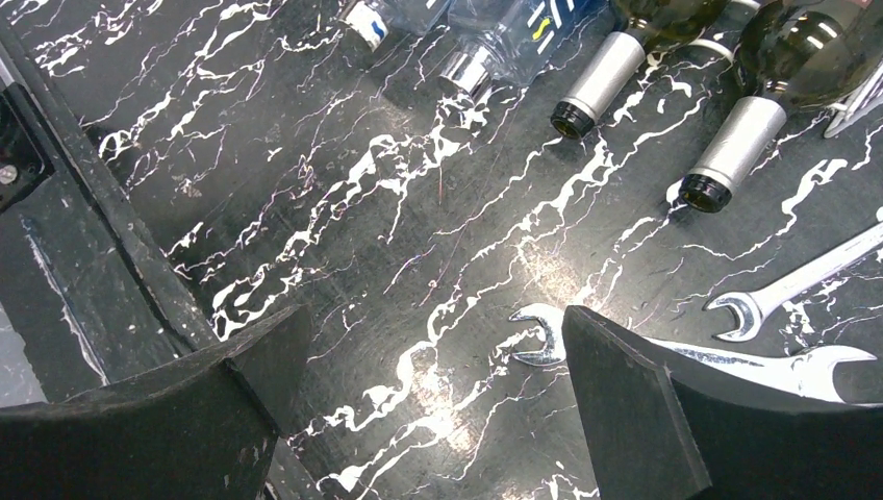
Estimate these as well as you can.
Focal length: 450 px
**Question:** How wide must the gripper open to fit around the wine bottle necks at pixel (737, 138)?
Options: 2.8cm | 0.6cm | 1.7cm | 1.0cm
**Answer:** 2.8cm

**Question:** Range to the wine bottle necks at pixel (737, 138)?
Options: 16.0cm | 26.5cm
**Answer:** 26.5cm

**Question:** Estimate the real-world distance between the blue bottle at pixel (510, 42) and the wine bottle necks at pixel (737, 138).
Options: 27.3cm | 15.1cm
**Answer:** 15.1cm

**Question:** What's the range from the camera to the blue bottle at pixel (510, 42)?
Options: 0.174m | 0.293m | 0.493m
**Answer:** 0.293m

